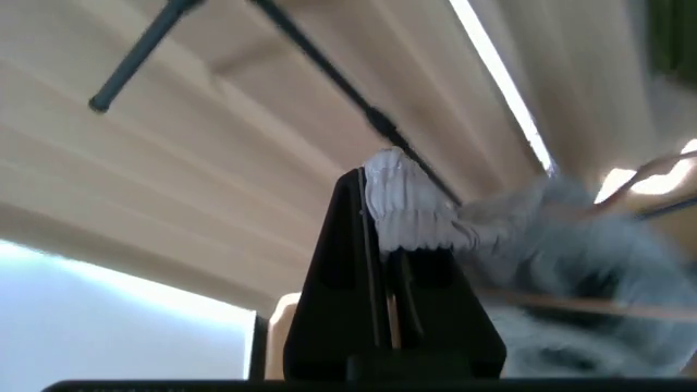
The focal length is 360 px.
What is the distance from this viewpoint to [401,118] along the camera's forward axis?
2.305ft
